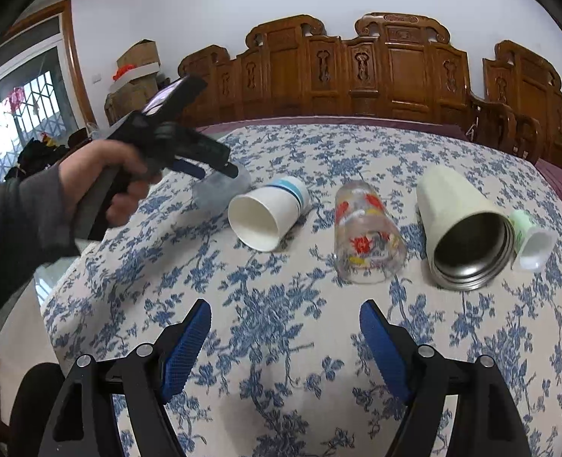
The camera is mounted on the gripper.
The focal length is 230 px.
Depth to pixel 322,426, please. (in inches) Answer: Looks like 4.6 inches.
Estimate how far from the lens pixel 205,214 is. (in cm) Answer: It's 35.6 centimetres away.
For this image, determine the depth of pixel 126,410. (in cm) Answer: Depth: 12.9 centimetres.
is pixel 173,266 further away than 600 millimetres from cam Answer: no
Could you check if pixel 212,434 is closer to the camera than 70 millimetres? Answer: no
